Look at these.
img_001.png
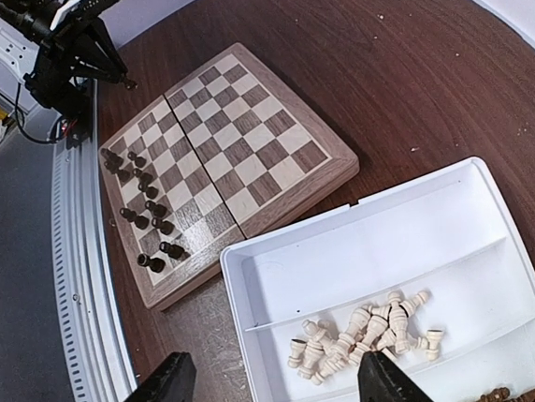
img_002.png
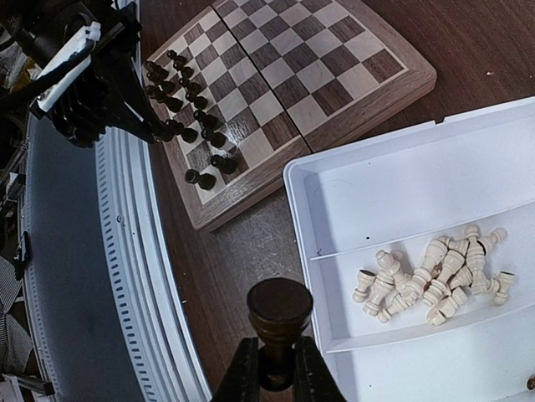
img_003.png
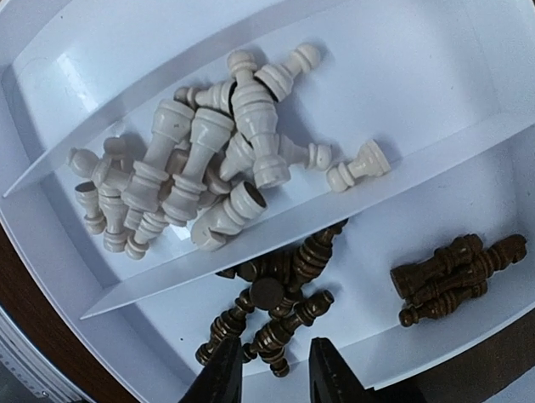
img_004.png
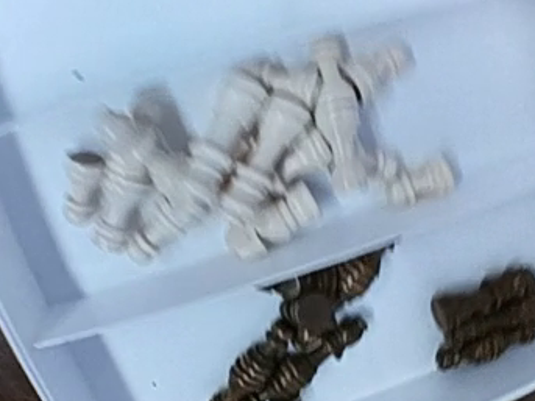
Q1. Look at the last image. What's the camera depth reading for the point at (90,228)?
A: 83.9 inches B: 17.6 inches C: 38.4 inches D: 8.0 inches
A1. D

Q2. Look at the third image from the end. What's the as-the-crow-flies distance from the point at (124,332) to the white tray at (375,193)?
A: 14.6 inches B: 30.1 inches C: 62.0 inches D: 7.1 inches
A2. A

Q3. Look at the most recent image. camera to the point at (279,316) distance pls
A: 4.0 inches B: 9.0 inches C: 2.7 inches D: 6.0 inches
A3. B

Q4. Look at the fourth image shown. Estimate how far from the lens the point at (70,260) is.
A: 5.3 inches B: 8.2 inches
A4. B

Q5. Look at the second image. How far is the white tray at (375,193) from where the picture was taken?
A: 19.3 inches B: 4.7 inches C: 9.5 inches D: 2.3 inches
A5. C

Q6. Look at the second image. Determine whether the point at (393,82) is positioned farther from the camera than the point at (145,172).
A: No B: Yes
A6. A

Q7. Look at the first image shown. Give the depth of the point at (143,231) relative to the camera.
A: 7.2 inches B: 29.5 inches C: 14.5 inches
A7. C

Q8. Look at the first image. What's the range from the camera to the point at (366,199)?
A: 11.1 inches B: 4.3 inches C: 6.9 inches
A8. A

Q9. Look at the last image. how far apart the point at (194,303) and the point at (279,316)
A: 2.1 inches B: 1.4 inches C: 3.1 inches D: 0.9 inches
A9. A

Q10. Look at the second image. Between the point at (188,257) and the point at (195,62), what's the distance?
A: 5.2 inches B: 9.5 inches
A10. B

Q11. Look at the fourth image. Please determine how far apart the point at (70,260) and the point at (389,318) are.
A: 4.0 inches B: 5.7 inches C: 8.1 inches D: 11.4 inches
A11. B

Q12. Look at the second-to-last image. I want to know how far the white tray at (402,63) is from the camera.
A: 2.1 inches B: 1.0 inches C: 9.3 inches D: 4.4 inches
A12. D

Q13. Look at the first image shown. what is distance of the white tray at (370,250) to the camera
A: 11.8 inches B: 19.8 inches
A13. A

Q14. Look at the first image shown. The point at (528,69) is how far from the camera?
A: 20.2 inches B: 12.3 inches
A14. B

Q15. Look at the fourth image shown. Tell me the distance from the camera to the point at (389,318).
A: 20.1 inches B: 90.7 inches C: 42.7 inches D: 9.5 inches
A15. D

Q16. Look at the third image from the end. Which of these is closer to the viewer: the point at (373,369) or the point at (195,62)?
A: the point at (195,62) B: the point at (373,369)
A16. B

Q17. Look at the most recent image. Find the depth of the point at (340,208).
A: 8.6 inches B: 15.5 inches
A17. A

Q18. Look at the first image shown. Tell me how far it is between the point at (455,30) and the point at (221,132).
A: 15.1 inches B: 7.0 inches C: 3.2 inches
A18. A

